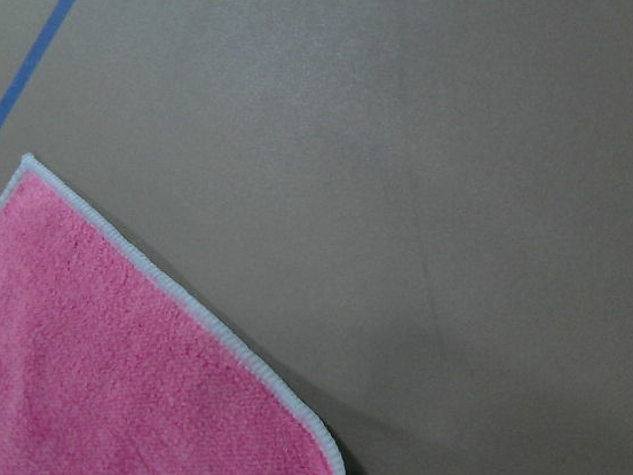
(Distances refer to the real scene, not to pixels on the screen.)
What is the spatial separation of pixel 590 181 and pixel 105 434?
0.673 ft

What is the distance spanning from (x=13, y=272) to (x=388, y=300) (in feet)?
0.60

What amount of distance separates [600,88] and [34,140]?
0.25 meters

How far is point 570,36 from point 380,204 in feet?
0.28

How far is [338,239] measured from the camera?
0.647 feet

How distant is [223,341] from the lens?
0.20 m

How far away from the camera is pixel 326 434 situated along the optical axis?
0.602 feet

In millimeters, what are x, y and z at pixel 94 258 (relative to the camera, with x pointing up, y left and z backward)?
(-9, 99, -233)

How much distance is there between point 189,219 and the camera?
22.2 centimetres

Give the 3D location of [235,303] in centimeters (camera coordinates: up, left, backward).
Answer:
(-2.6, 3.2, -20.8)

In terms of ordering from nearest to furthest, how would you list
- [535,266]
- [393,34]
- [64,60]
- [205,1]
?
[535,266]
[393,34]
[205,1]
[64,60]

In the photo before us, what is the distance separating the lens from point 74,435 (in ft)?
0.72

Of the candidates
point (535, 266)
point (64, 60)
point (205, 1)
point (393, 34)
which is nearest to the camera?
point (535, 266)

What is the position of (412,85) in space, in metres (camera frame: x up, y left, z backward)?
(0.056, -0.036, -0.196)

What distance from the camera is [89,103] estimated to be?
0.825 ft

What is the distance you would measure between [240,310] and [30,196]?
13.0 cm

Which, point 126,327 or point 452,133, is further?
point 126,327

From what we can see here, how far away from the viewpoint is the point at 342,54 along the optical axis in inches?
8.19

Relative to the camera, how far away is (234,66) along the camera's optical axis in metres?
0.23

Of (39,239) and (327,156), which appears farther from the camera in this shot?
(39,239)

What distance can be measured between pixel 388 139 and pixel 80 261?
14.7 cm

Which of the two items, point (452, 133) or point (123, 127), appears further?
point (123, 127)

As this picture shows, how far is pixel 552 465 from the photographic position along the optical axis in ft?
0.54
